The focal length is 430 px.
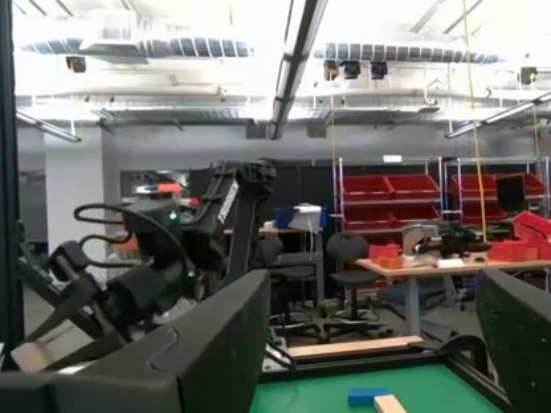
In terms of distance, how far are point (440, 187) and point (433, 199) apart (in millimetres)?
203

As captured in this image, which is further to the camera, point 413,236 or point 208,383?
point 413,236

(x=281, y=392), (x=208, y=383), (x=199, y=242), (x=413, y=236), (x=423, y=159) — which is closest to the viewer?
(x=208, y=383)

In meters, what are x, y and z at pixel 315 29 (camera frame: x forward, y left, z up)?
(3.369, -0.328, 1.396)

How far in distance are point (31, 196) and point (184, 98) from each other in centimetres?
219.4

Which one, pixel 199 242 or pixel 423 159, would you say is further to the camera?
pixel 423 159

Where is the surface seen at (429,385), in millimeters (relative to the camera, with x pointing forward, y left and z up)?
(661, -251, -292)

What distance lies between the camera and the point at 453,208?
464.1 centimetres

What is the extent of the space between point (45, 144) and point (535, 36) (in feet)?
18.535

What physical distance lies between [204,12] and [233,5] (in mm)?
276

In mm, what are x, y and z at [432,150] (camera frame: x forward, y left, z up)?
(5141, -1967, 706)

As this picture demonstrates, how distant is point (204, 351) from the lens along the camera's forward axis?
0.067 meters

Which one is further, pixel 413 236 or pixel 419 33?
pixel 419 33

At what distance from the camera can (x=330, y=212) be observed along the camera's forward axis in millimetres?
4754

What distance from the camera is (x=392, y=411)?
0.559 m

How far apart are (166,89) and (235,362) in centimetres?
514.5

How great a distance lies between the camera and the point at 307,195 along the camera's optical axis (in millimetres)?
4822

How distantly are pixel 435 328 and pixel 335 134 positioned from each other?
2792mm

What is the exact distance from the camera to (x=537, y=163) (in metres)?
4.861

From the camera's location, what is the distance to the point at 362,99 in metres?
5.067

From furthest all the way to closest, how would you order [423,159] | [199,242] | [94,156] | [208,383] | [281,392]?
[94,156] → [423,159] → [281,392] → [199,242] → [208,383]

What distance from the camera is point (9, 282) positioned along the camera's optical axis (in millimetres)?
692

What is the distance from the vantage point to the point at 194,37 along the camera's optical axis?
12.448ft
